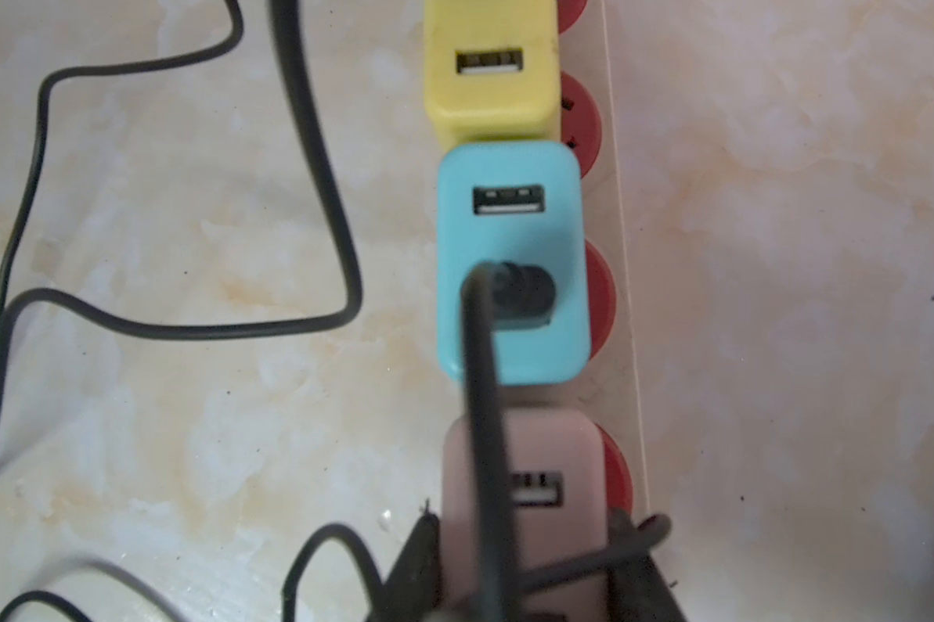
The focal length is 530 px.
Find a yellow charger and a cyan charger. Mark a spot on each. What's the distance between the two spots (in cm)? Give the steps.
Yellow charger: at (489, 23), depth ~ 9.9 cm
Cyan charger: at (510, 186), depth ~ 9.3 cm
Offset in the image plane ~ 2.9 cm
Depth offset = 9.9 - 9.3 = 0.6 cm
Distance = sqrt(offset in the image plane**2 + depth offset**2) = sqrt(2.9**2 + 0.6**2) = 3.0 cm
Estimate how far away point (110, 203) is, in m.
0.175
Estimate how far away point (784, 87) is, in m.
0.187
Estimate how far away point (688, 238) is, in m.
0.175
